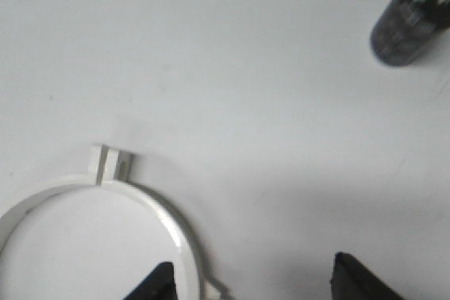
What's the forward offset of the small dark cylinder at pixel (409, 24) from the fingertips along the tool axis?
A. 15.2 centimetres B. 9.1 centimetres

B

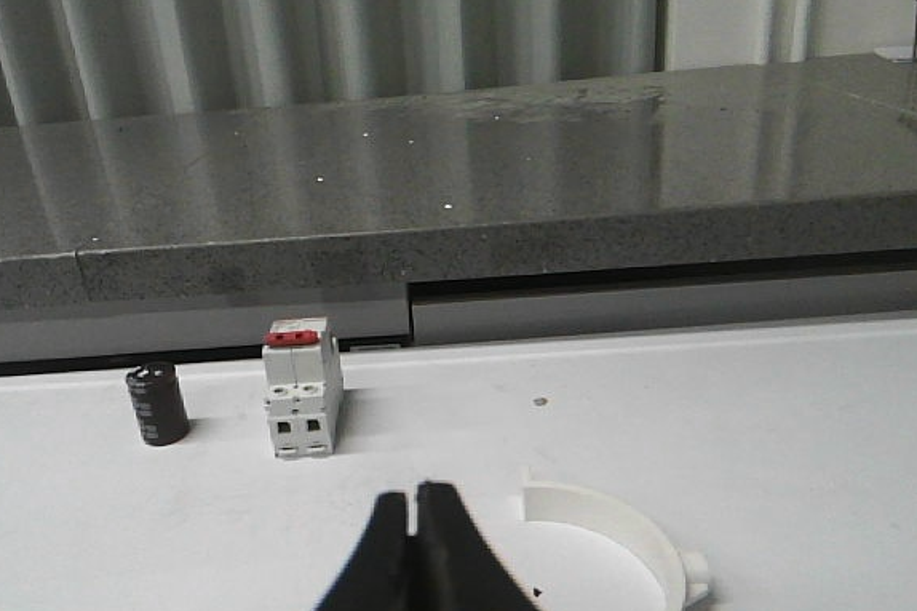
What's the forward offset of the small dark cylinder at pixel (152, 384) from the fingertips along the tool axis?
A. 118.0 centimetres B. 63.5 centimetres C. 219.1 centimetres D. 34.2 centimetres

D

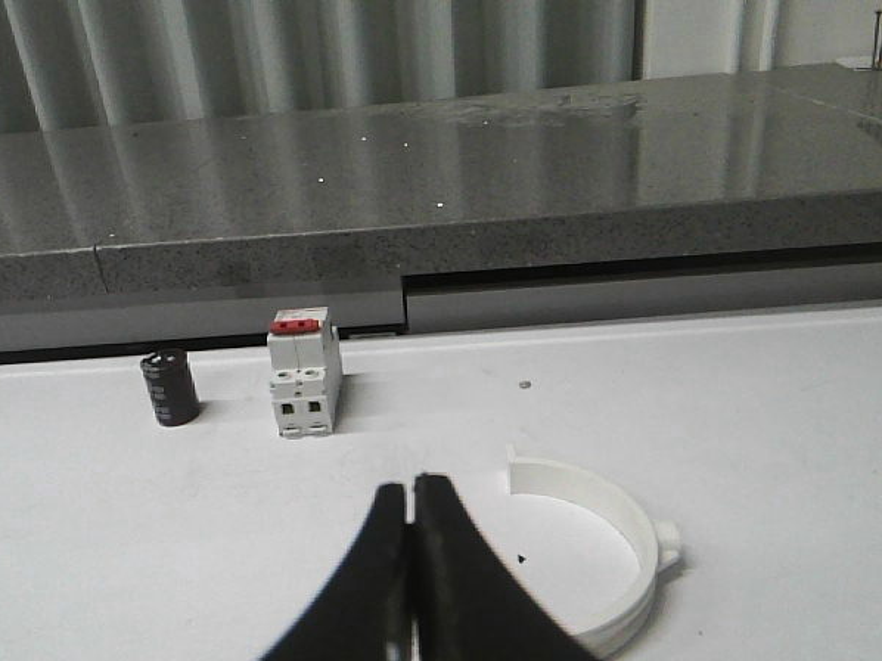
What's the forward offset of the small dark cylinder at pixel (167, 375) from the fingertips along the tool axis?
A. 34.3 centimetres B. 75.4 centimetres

A

